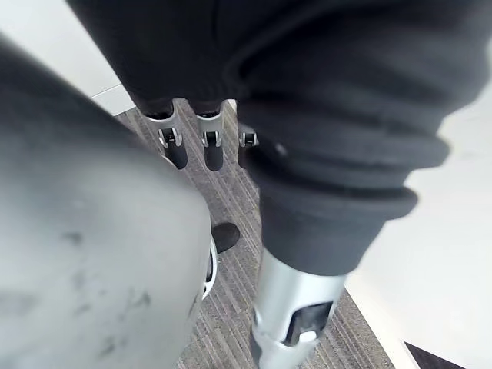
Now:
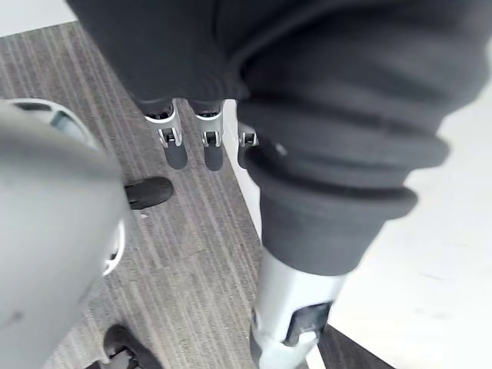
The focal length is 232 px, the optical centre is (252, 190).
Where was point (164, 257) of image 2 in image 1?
[242, 301]
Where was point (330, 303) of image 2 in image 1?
on the gripper
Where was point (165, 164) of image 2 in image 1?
[228, 209]
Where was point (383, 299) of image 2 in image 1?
out of view
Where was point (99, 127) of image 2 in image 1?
hidden
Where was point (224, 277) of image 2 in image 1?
hidden
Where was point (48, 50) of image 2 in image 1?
hidden
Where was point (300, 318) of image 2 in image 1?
on the gripper
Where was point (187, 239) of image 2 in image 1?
hidden
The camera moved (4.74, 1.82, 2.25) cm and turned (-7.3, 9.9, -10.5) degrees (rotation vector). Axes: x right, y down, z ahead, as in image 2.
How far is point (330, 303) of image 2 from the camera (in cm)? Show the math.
Match in image 1: it moves with the camera, so can't triangulate
Depth by eye ≈ 6.9 cm
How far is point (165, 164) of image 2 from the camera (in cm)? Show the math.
Match in image 1: (228, 209)
Lens distortion: small
With the camera's turn undone = (228, 209) rotated by (7.3, -9.9, 10.5) degrees = (186, 171)
Disparity in x = 186 - 165 = 21 px
Pixels from centre = 186 - 252 = -66 px
Depth = (focal length · move right - pixels from centre · move ahead) / disparity = (232 · 4.74 - (-66) · 2.25) / 21 = (1099.68 - (-148.5)) / 21 = 1248.18 / 21 = 59.4 cm
